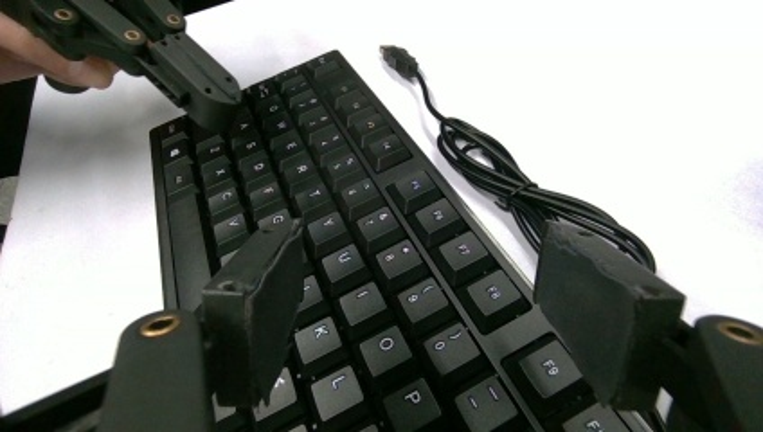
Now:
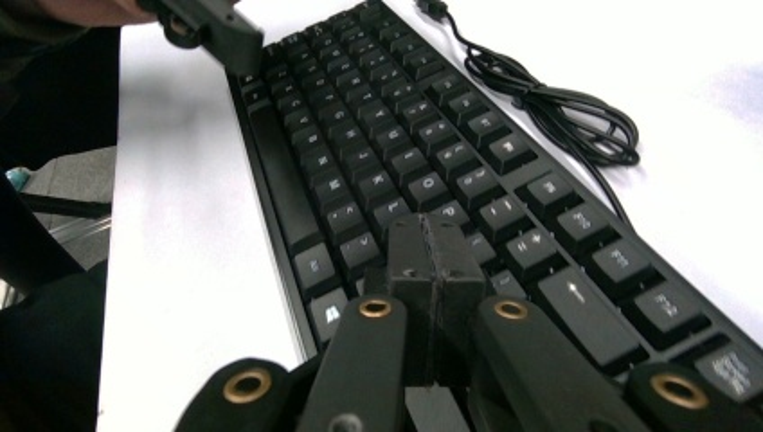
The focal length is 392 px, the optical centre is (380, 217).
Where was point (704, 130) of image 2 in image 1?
[735, 259]
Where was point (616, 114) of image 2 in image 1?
[629, 237]
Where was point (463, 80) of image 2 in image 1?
[435, 175]
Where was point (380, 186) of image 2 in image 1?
[323, 342]
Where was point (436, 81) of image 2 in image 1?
[401, 179]
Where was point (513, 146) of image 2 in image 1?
[500, 291]
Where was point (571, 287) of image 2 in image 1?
out of view
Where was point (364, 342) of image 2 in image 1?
on the gripper
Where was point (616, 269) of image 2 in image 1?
out of view
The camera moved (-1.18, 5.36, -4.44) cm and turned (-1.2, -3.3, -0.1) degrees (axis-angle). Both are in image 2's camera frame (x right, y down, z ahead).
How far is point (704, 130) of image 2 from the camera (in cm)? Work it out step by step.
In image 1: (735, 259)
Lens distortion: small
With the camera's turn undone = (735, 259) rotated by (1.2, 3.3, 0.1) degrees = (778, 254)
Disparity in y = 254 - 130 = 124 px
Pixels from centre = 254 - 217 = 37 px
Depth = (focal length * move down - pixels from centre * move ahead) / disparity = (392 * 5.36 - 37 * (-4.44)) / 124 = (2101.12 - (-164.28)) / 124 = 2265.4 / 124 = 18.3 cm
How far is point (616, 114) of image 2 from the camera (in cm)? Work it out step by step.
In image 1: (629, 237)
Lens distortion: small
With the camera's turn undone = (629, 237) rotated by (1.2, 3.3, 0.1) degrees = (662, 230)
Disparity in y = 230 - 114 = 116 px
Pixels from centre = 230 - 217 = 13 px
Depth = (focal length * move down - pixels from centre * move ahead) / disparity = (392 * 5.36 - 13 * (-4.44)) / 116 = (2101.12 - (-57.72)) / 116 = 2158.84 / 116 = 18.6 cm
